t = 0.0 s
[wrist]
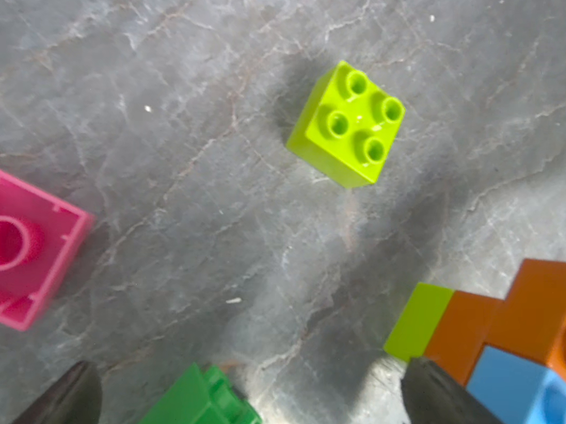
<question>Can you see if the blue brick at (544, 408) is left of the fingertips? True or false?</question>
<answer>false</answer>
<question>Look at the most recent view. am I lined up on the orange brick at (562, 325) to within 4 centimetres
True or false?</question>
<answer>false</answer>
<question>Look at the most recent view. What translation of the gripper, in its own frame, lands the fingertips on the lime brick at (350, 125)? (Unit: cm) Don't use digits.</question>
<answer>right three centimetres, then up five centimetres, then forward six centimetres</answer>
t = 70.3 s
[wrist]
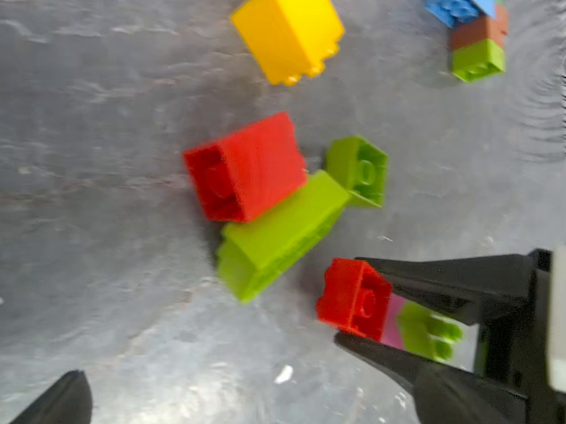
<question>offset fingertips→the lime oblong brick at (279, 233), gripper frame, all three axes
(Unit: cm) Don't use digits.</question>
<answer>right one centimetre, then up zero centimetres, then forward six centimetres</answer>
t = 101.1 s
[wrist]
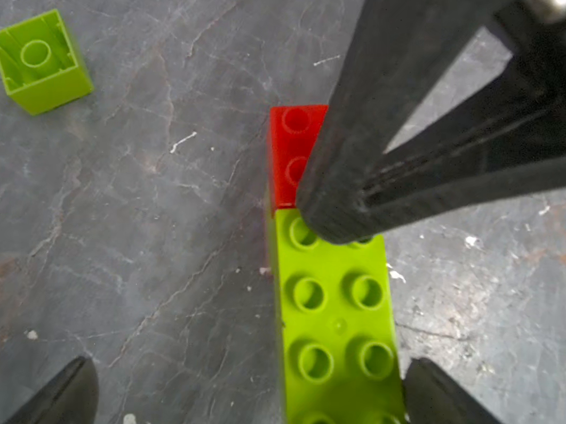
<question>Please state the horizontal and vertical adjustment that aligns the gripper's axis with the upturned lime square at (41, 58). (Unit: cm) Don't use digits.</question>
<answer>left ten centimetres, then up six centimetres</answer>
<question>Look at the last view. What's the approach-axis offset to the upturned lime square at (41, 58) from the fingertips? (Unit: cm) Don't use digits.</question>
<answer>eleven centimetres</answer>
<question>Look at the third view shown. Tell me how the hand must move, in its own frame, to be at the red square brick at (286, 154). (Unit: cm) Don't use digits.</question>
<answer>right one centimetre, then up five centimetres, then forward four centimetres</answer>
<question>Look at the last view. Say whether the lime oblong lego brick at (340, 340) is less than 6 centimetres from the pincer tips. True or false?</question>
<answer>true</answer>
